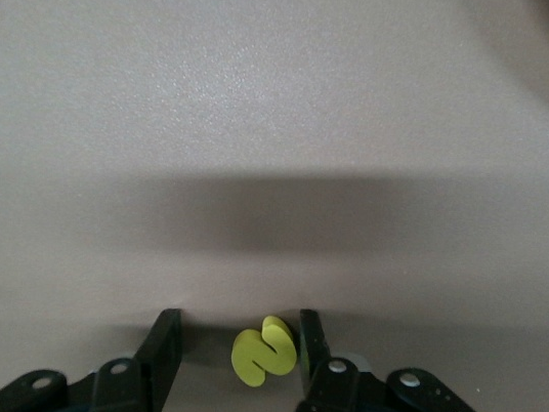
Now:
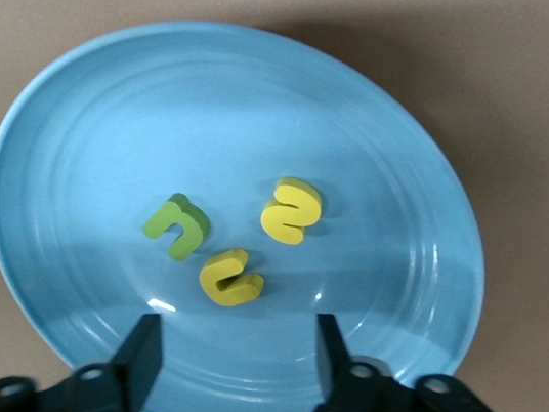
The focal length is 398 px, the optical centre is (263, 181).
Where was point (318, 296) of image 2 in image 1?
out of view
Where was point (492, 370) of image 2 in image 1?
out of view
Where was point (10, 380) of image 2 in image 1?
on the gripper
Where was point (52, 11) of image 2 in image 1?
out of view
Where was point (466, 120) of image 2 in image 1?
out of view
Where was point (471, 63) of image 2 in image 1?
out of view
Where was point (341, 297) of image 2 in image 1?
out of view
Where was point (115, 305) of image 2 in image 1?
out of view
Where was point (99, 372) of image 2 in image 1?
on the gripper
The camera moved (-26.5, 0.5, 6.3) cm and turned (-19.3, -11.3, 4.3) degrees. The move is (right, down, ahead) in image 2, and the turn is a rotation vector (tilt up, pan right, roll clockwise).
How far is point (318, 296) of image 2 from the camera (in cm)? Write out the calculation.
Same point in image 1: out of view, so can't triangulate
Depth ≈ 16.8 cm
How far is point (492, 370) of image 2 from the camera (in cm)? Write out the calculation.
Same point in image 1: out of view, so can't triangulate
Depth ≈ 17.7 cm
